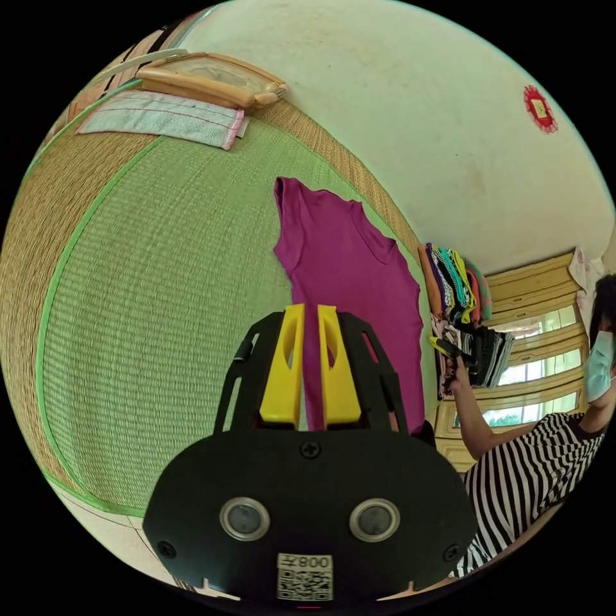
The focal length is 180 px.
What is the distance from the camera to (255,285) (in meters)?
0.248

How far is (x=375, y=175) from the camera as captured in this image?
2.393ft

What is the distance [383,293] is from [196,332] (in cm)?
47.7

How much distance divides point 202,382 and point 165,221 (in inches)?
8.12

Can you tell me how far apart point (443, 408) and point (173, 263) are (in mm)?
2168

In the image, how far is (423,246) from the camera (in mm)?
987

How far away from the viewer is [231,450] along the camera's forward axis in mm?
45

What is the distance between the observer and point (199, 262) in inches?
7.82

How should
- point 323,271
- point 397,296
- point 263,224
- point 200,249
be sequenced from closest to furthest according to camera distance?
point 200,249, point 263,224, point 323,271, point 397,296

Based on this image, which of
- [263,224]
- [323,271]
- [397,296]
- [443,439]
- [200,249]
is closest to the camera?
[200,249]

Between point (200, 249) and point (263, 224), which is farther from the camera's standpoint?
point (263, 224)

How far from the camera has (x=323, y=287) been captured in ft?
1.082

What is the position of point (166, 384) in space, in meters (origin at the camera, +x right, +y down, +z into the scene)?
(-0.155, 0.076, 0.149)

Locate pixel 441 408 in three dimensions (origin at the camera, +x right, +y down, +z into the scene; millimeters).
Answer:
(1317, 955, 1381)

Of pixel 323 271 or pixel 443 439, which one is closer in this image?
pixel 323 271

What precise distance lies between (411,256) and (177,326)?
3.324 feet

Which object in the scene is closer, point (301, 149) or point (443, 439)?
point (301, 149)

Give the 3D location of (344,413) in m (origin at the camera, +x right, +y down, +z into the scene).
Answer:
(0.013, 0.039, 0.063)

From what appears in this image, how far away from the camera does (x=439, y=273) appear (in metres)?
0.898

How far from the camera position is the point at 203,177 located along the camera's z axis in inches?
8.18

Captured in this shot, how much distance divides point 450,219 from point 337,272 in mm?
1107

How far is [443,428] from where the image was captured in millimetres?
1299

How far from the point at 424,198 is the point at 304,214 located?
0.928 meters
